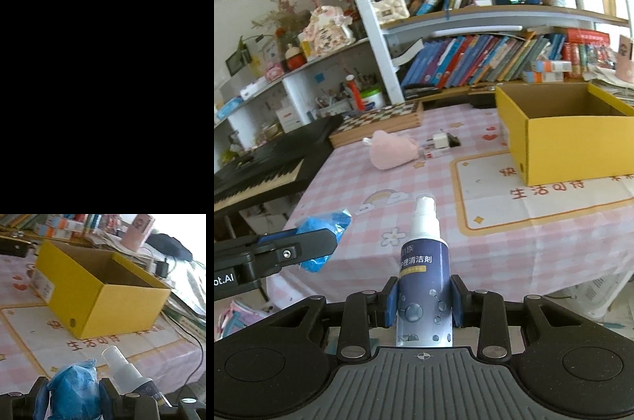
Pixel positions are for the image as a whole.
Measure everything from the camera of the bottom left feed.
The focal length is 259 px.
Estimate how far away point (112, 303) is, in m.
0.465
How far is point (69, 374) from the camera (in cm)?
13.8
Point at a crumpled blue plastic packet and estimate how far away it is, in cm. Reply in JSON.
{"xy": [75, 400], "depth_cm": 12.6}
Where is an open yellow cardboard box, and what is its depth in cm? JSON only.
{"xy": [103, 290], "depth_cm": 42.9}
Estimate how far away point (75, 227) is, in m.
0.969
